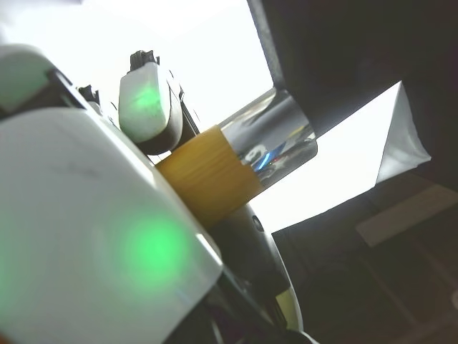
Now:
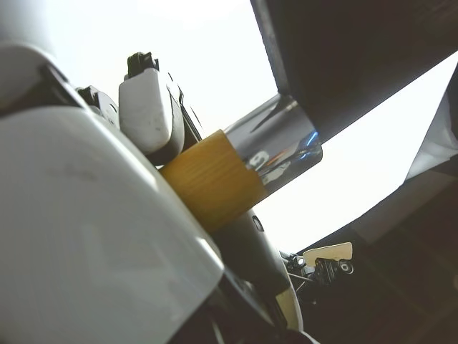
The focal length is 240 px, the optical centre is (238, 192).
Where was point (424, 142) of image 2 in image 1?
[388, 146]
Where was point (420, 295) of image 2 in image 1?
[415, 305]
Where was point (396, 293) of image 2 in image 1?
[390, 299]
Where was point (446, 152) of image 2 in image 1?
[412, 159]
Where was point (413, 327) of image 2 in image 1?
[402, 334]
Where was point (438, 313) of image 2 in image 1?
[430, 325]
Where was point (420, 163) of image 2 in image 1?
[387, 167]
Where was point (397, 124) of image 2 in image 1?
[347, 127]
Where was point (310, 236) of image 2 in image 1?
[274, 222]
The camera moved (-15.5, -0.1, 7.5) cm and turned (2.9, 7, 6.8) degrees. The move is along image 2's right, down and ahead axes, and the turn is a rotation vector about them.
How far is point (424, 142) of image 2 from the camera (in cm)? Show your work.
Same point in image 1: (388, 146)
Lens distortion: too large to triangulate
Depth ≈ 53.4 cm
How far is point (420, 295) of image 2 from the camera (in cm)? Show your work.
Same point in image 1: (415, 305)
Lens distortion: too large to triangulate
Depth ≈ 152.7 cm
